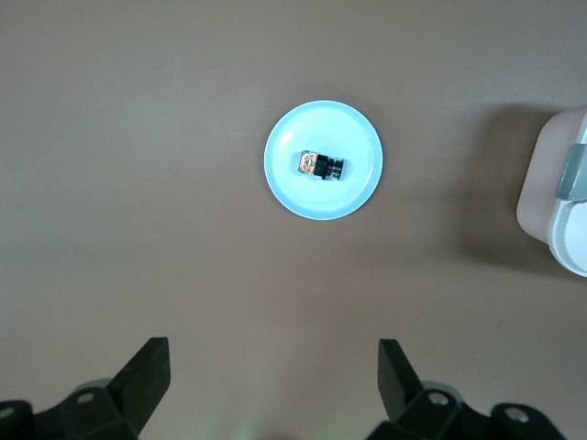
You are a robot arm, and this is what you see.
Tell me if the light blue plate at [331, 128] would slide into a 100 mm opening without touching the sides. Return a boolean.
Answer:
false
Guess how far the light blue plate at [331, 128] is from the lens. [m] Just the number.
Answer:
0.557
